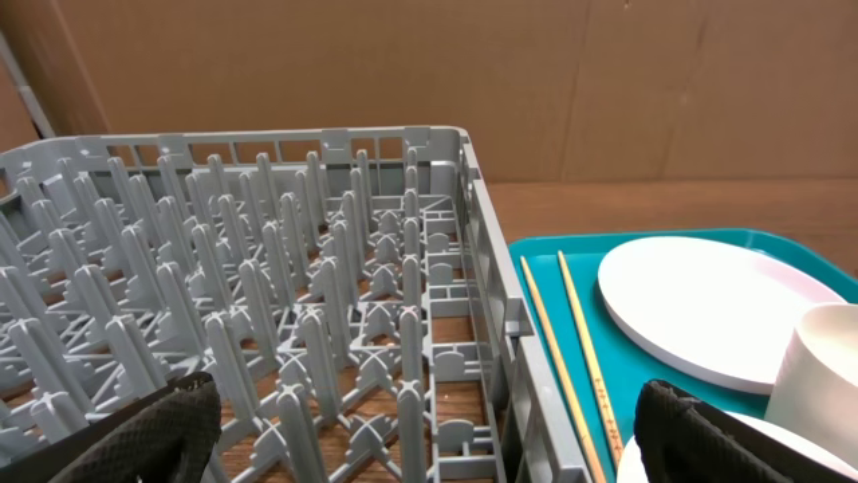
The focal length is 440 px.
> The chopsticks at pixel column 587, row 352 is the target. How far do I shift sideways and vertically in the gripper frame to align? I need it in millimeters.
Right by 116 mm / down by 141 mm
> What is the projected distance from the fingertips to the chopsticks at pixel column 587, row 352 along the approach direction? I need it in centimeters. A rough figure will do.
18 cm
